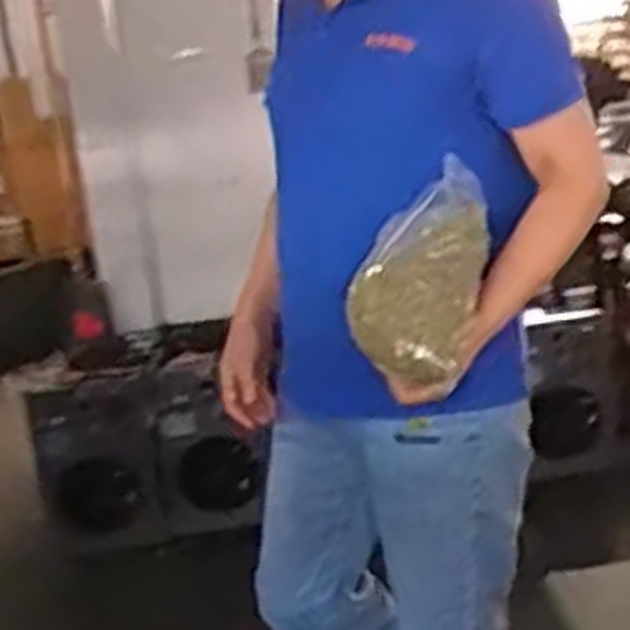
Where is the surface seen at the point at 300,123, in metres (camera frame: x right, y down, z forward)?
(-0.017, -0.232, 1.344)

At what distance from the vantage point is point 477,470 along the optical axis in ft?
4.436

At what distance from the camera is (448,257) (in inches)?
47.32

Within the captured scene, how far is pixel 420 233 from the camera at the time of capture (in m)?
1.222

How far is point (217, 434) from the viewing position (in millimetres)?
2752

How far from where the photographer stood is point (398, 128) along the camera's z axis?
1.298m

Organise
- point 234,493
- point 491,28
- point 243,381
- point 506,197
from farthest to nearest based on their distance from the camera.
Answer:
point 234,493, point 243,381, point 506,197, point 491,28

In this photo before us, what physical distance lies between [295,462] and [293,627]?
260 mm

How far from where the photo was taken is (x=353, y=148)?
1.331 metres

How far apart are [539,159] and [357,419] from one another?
0.385 metres

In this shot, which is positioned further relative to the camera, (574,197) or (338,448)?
(338,448)

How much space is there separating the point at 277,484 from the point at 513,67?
2.109ft

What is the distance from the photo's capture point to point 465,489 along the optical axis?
53.58 inches

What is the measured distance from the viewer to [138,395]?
282.7 centimetres

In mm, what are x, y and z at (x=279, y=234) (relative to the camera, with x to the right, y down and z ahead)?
(-45, -103, 1434)

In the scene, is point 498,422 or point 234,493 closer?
point 498,422

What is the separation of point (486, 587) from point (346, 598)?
230 millimetres

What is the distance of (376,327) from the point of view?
1209mm

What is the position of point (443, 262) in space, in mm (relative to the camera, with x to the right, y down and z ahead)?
(139, -57, 1197)

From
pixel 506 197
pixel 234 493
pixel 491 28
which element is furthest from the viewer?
pixel 234 493

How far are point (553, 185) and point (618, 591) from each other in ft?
1.467

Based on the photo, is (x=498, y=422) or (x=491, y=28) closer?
(x=491, y=28)

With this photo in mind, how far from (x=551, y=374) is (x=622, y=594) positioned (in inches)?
68.10
